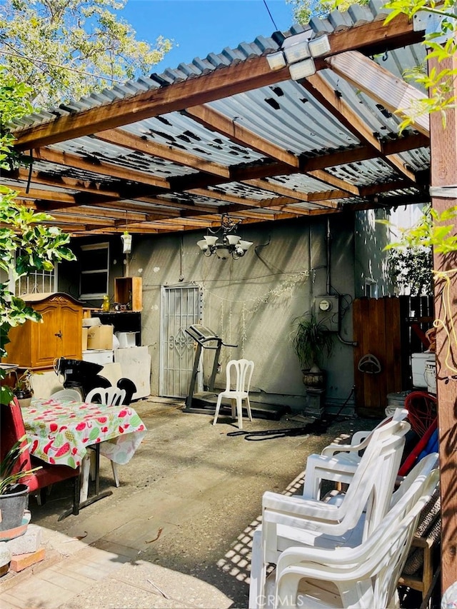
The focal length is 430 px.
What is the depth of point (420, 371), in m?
3.58
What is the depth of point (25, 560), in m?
2.73
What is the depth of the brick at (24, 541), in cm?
278.3
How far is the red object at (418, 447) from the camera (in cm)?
278.3
